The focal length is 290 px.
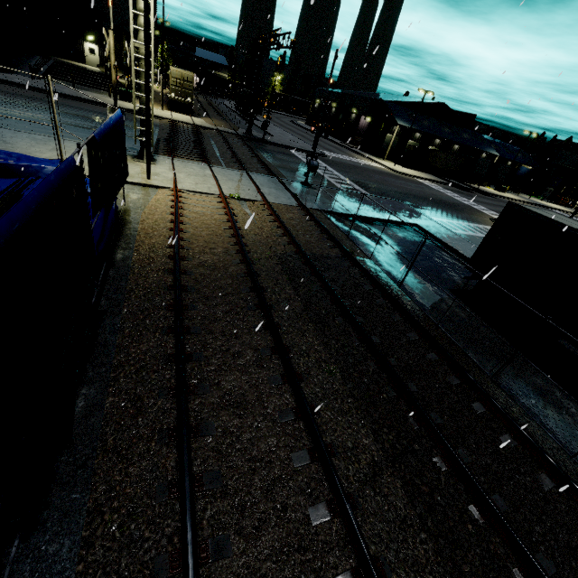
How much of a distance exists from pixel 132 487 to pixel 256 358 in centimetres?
292

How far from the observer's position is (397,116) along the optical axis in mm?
45375

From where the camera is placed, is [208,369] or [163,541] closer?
[163,541]

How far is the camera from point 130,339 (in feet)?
19.0

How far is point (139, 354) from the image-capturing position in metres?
5.51

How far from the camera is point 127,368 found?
17.2 feet

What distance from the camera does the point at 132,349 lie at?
5.59 metres

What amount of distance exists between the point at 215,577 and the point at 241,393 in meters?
2.45

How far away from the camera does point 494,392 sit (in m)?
7.17

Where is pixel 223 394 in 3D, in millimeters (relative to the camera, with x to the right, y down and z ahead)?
(-1181, 1897, 5211)

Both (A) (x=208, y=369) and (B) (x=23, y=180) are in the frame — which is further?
(B) (x=23, y=180)

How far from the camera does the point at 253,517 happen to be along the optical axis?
3.84 metres

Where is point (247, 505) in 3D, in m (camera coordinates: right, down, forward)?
(-0.57, 2.94, 3.93)

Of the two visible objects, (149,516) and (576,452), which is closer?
(149,516)

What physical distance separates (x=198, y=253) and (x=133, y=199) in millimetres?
4803

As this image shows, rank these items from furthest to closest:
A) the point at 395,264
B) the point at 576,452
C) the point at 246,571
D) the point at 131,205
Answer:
1. the point at 395,264
2. the point at 131,205
3. the point at 576,452
4. the point at 246,571

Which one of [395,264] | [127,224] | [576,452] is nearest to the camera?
[576,452]

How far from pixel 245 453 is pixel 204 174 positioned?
593 inches

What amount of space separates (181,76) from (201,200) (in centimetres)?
2842

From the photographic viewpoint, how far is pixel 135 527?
348 cm

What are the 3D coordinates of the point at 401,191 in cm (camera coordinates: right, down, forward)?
(1137, -991, 2923)

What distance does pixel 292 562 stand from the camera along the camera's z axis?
11.7 ft

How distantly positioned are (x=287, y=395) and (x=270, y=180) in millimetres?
15961
